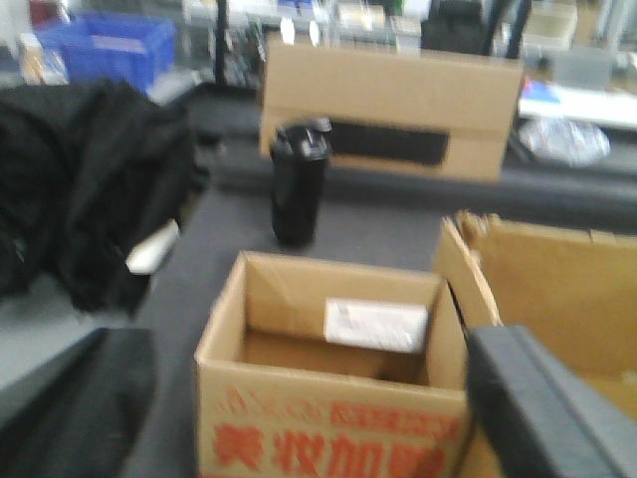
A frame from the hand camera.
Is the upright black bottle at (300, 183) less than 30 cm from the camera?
Nope
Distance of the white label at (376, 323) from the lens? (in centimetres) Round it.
49 cm from the camera.
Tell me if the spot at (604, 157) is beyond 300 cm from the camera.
Nope
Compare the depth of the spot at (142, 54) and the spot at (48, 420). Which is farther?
The spot at (142, 54), by depth.
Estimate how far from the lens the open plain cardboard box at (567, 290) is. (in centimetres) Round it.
51 cm from the camera.
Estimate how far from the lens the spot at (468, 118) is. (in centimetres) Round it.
Depth: 91 cm.
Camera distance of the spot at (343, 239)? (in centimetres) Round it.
That's 77 cm.
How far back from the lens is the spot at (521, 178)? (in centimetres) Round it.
96 cm, roughly.
